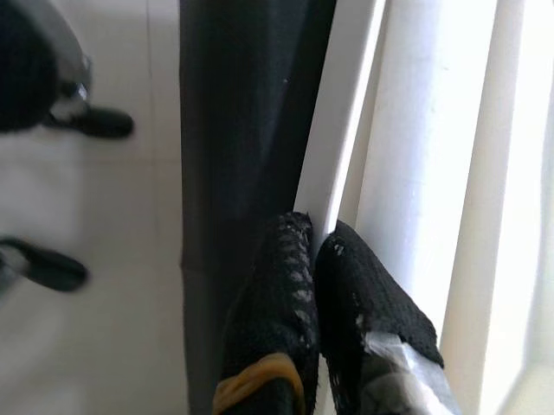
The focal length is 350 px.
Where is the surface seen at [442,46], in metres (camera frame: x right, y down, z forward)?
(0.046, -0.044, 0.098)

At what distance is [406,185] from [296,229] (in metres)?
0.04

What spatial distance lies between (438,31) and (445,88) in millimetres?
16

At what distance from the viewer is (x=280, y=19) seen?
0.362 feet

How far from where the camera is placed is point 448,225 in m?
0.10

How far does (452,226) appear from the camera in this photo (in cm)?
10.1

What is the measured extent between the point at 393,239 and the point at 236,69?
7.2 centimetres

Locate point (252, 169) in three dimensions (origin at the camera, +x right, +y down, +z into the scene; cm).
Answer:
(-0.8, -1.1, 11.4)

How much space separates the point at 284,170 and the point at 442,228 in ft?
0.16

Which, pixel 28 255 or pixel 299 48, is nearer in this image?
pixel 299 48

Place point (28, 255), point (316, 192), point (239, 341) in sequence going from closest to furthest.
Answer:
point (239, 341) → point (316, 192) → point (28, 255)

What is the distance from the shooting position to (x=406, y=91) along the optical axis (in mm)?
99

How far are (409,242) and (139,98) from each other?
0.62 metres

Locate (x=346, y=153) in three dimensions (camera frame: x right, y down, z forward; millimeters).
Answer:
(18, -13, 89)

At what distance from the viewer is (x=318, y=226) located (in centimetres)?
8.8

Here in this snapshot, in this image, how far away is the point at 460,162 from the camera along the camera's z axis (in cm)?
10.1

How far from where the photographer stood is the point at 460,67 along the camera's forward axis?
0.10m

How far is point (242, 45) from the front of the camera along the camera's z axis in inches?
4.42

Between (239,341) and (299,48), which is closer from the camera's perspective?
(239,341)

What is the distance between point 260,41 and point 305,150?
3.8 centimetres

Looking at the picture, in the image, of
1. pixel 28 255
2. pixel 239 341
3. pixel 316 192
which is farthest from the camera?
pixel 28 255

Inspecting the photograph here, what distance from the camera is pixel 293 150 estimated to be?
0.11 m
